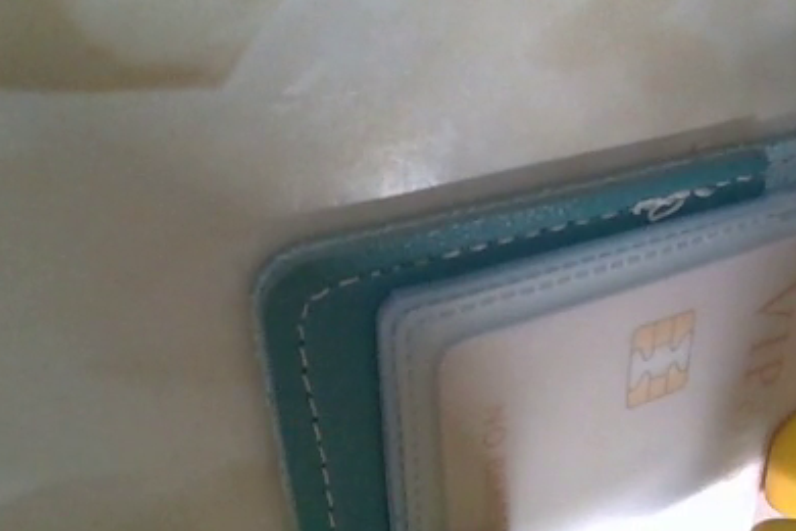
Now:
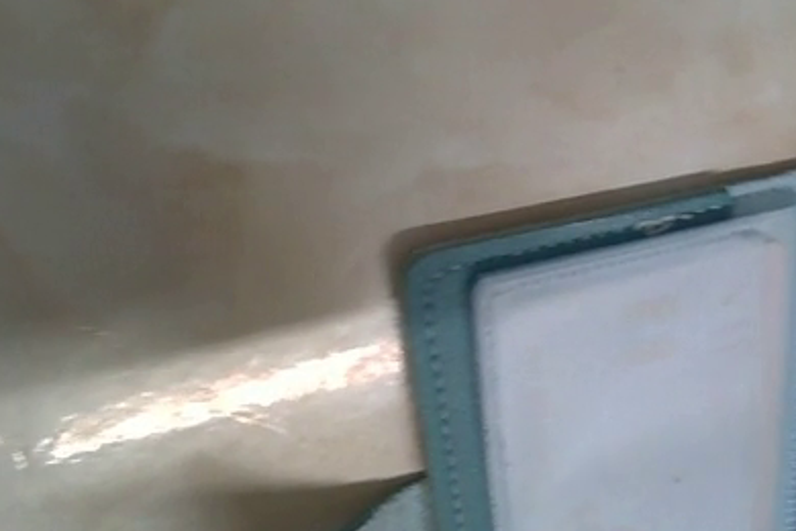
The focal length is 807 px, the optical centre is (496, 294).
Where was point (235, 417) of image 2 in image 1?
out of view
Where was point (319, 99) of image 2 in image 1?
out of view
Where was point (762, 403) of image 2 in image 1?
out of view
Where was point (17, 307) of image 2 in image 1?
out of view
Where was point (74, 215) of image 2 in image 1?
out of view
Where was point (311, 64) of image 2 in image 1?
out of view
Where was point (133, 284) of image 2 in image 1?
out of view
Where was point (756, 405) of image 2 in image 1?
out of view
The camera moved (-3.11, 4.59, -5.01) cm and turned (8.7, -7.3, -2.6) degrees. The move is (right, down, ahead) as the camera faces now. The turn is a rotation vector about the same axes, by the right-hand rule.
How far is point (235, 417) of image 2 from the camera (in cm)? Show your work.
Same point in image 1: out of view, so can't triangulate
Estimated depth: about 12.2 cm
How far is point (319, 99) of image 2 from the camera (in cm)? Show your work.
Same point in image 1: out of view, so can't triangulate
Estimated depth: about 10.9 cm
